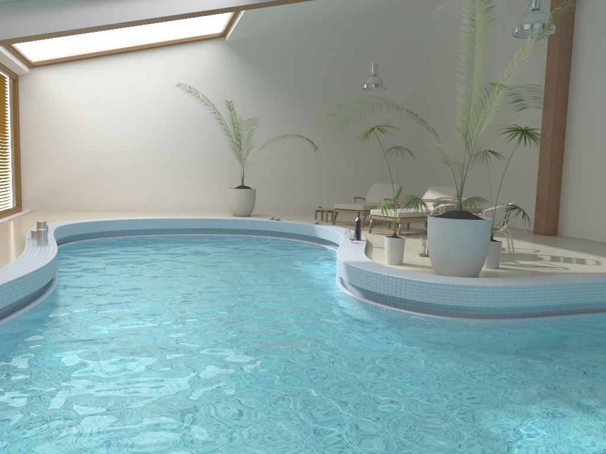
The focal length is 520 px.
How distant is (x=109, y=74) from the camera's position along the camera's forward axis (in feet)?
39.6

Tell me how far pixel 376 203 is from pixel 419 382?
831cm

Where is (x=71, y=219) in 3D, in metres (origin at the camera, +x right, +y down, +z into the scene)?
(-4.58, -0.15, 10.41)

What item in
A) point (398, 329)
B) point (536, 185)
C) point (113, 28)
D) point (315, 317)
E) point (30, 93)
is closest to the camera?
point (398, 329)

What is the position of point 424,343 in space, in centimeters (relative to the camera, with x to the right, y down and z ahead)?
(97, 93, 419)

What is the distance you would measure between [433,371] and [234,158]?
1021 centimetres

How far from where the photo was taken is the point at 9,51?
989 centimetres

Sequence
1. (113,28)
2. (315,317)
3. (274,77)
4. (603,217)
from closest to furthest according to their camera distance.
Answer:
1. (315,317)
2. (113,28)
3. (603,217)
4. (274,77)

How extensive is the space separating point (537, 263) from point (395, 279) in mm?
2538

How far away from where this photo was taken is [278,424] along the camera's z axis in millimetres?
2768

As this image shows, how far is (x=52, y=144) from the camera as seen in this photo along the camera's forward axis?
39.0 ft

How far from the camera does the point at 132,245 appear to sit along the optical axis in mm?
8925

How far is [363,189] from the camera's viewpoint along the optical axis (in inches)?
557

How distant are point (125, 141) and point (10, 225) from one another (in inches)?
152

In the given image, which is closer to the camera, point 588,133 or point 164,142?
point 588,133

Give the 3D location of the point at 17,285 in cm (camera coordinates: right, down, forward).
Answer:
(-251, 52, 461)

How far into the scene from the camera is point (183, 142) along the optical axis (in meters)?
12.7

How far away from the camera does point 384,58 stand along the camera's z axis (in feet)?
45.7

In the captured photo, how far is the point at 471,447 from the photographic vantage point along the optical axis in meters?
2.59

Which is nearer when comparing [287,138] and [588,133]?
[588,133]

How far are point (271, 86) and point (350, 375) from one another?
10.7 meters

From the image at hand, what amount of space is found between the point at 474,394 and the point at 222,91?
11.0m

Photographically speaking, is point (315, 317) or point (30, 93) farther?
point (30, 93)
